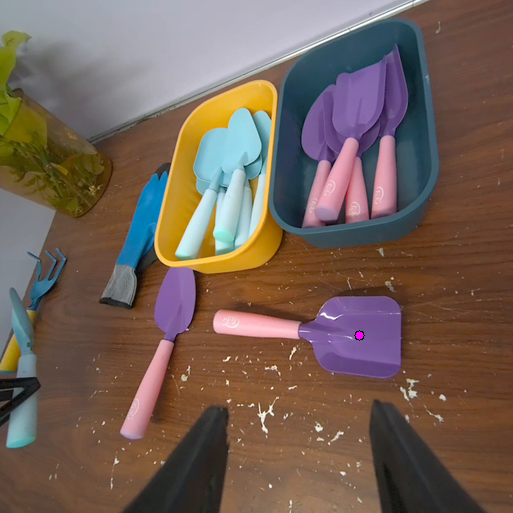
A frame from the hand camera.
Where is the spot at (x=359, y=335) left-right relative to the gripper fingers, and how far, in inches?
2.6 inches right, roughly.

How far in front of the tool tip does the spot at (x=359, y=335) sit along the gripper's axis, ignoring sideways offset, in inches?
6.2 inches from the fingertips.

